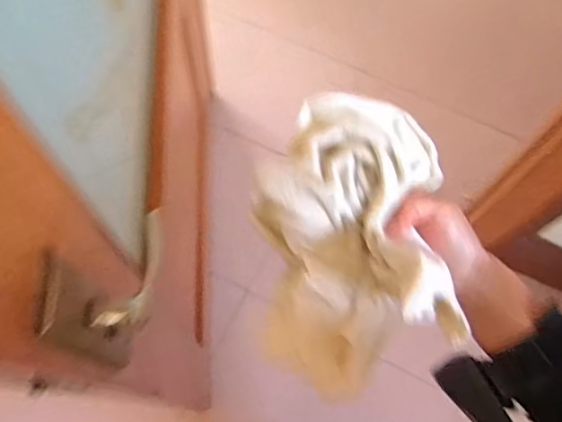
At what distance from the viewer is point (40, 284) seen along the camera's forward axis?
274 millimetres

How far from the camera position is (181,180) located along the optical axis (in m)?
1.238

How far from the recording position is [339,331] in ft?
1.336

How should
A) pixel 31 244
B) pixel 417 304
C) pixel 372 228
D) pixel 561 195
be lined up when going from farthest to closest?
pixel 561 195 → pixel 372 228 → pixel 417 304 → pixel 31 244

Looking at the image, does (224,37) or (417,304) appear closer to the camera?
(417,304)

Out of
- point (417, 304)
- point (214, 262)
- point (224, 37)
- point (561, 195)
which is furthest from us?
point (224, 37)

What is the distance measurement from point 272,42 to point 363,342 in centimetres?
215.0

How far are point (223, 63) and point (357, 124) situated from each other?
220.9cm

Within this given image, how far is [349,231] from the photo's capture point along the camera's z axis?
0.398 metres

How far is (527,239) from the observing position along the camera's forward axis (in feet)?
4.158

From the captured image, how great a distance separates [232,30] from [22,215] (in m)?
2.270

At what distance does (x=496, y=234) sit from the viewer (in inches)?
49.40

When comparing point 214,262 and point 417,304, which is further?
point 214,262

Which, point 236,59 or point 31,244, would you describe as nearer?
point 31,244

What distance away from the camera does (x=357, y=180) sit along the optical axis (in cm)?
38.3

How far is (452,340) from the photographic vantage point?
359 millimetres

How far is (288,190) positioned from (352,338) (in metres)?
0.127

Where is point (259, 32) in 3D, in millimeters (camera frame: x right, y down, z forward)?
(-96, -808, 2365)

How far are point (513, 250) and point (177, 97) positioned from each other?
0.901 metres

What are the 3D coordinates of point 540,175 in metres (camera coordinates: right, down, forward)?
(0.528, -0.072, 1.064)

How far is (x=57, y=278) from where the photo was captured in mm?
276

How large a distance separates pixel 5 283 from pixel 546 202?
3.583 feet

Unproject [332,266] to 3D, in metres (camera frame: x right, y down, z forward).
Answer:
(0.040, 0.043, 0.402)
